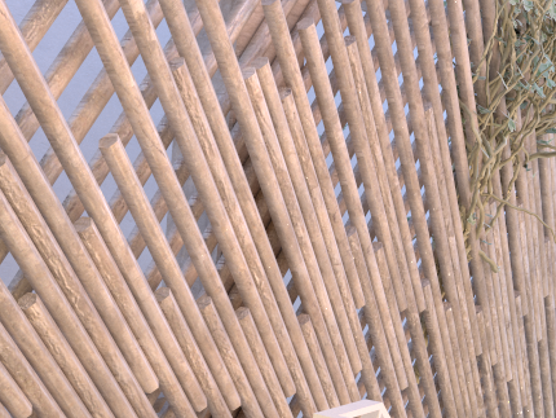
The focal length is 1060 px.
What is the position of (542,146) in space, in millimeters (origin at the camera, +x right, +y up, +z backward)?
(730, 140, -3376)

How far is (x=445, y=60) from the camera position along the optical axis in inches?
109

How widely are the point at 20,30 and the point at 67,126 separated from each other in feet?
0.45

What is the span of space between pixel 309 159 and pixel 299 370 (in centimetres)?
41

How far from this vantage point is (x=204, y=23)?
6.39 feet

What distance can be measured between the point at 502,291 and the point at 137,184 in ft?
6.00

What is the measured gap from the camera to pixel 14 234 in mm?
1553

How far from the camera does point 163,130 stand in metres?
1.95

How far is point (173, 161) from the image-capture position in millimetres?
2235

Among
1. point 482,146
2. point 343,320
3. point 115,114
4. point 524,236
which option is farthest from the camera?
point 115,114

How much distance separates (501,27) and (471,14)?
14 cm

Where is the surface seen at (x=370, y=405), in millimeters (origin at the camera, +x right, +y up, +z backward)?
(109, -211, -1233)

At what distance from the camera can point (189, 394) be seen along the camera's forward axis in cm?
198

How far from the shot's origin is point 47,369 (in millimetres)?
1624

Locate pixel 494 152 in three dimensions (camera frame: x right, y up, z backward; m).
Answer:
(0.53, 0.11, -2.96)

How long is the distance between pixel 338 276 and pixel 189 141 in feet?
2.11

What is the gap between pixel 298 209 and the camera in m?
2.24

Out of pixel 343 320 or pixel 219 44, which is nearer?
pixel 219 44

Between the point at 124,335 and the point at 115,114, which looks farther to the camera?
the point at 115,114

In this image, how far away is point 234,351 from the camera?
2.10 metres

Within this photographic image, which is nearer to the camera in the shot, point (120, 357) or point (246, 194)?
point (120, 357)

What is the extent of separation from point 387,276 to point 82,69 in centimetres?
161

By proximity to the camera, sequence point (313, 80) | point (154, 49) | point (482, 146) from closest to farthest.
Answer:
point (154, 49), point (313, 80), point (482, 146)
